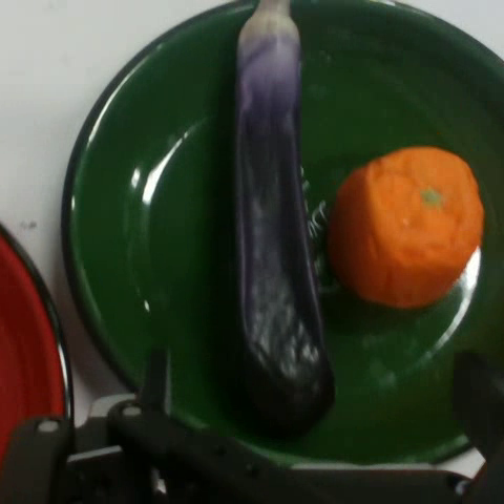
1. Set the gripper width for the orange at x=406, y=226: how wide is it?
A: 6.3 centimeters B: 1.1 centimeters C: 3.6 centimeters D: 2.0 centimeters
A
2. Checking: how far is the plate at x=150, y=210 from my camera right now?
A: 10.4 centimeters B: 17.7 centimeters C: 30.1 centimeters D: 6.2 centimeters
C
